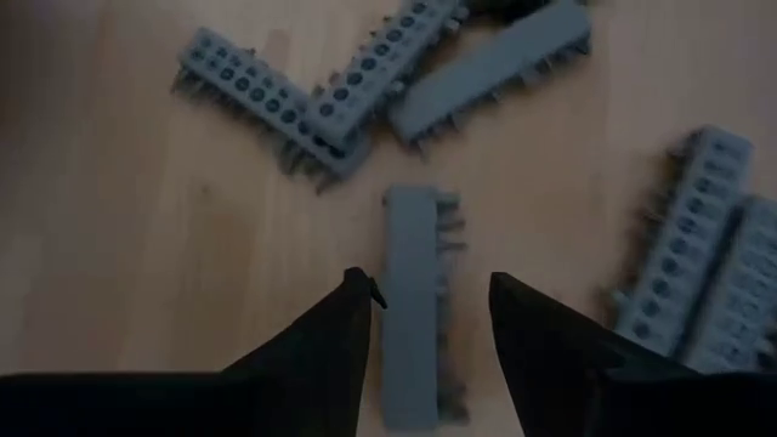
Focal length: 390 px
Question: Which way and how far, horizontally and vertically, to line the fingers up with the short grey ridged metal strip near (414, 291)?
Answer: 2 millimeters left and 15 millimeters down, then it's aligned.

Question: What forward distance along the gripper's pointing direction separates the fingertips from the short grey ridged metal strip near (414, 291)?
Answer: 25 millimeters along the approach axis.

